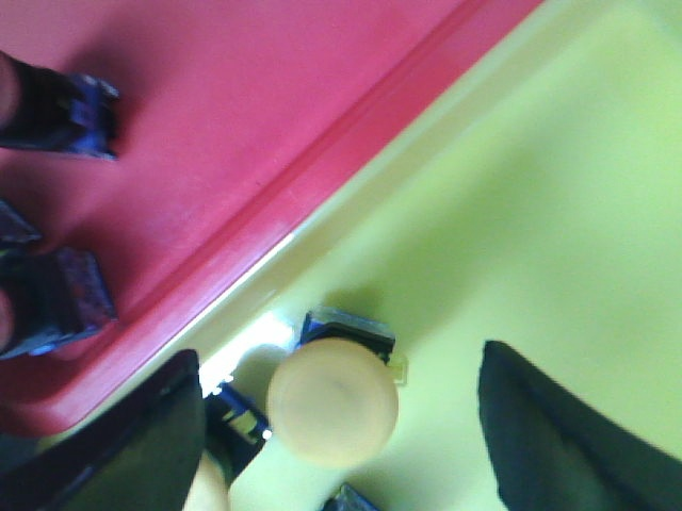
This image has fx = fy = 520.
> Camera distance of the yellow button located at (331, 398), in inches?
About 6.0 inches
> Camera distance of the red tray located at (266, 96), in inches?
About 8.8 inches
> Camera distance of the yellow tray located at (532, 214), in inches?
About 8.6 inches
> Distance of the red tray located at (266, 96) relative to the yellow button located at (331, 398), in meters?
About 0.131 meters
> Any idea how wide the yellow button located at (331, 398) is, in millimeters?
About 39 millimeters
